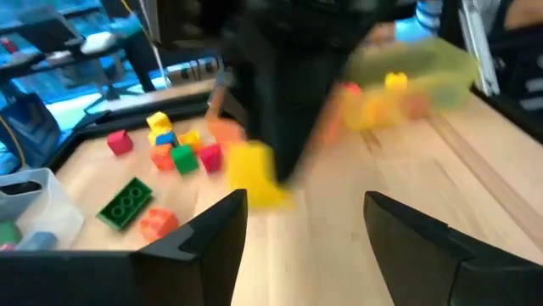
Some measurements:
If a grasp were aimed at the exact centre of this view, on which side of the gripper would the green block at x=123, y=207 be, right or left?
(A) left (B) right
Answer:
(A)
Imagine showing someone this image flipped left-to-right; which object would they see farther left, the green block at x=123, y=207 or the green brick at x=10, y=233?
(A) the green brick (B) the green block
Answer:
(B)
To separate the green brick at x=10, y=233 from the yellow block at x=189, y=138 by inserting the gripper between them, on which side of the yellow block at x=189, y=138 does it enter in the image, left or right?
(A) right (B) left
Answer:
(B)
